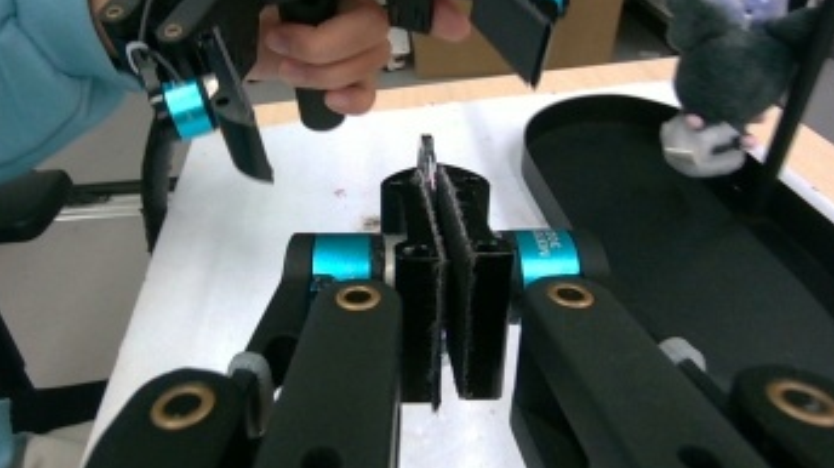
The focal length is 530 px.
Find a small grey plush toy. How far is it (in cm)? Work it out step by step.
Location: (740, 49)
Endpoints: (706, 176), (742, 3)
Apparent span = √((742 - 706)² + (176 - 3)²) = 177 px
Physical span ≈ 11.0 cm
Distance from the camera = focal length · physical span / apparent span = 530 · 11.0 / 177 = 32.9 cm
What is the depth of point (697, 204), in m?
0.391
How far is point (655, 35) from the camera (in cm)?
213.4
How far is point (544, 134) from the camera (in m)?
0.475
